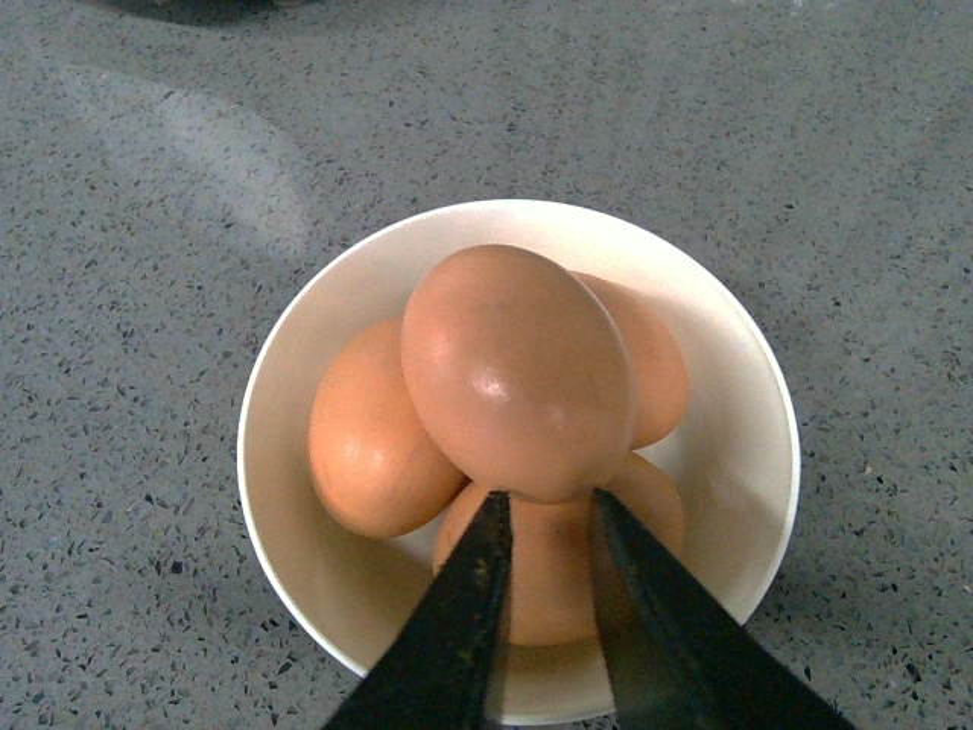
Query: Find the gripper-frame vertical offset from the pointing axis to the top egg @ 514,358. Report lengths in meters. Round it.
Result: up by 0.02
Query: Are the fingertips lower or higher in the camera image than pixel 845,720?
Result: Higher
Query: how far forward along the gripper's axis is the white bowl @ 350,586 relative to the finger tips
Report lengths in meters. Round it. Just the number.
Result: 0.01
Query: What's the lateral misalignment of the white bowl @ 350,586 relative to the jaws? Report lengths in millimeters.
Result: left by 36
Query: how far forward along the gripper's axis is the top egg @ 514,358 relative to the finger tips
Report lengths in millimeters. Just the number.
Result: 13
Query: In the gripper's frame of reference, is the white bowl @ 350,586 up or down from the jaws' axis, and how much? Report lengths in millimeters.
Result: down by 31
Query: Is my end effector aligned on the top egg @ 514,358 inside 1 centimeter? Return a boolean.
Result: False
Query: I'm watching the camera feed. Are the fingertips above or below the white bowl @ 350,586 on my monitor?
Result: Above
